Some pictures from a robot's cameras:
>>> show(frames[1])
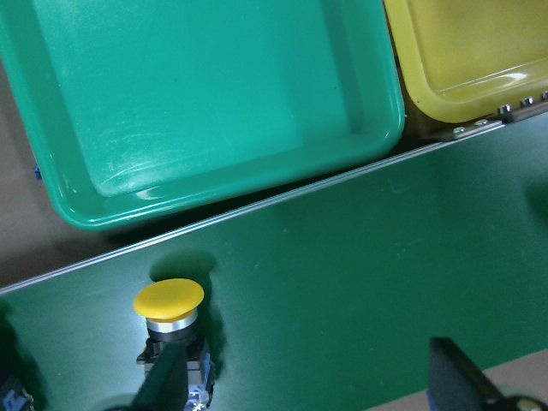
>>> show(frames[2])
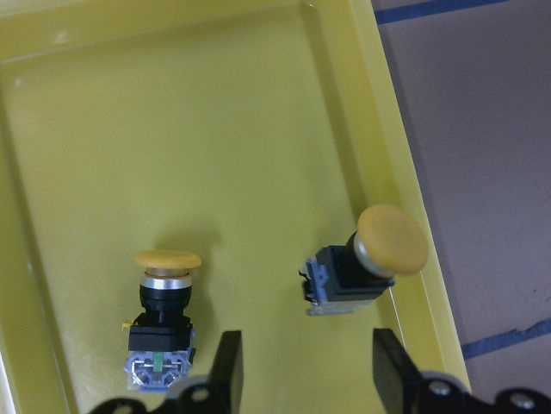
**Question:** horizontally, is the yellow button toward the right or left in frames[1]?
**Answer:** Left.

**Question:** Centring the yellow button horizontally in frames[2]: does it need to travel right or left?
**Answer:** Left.

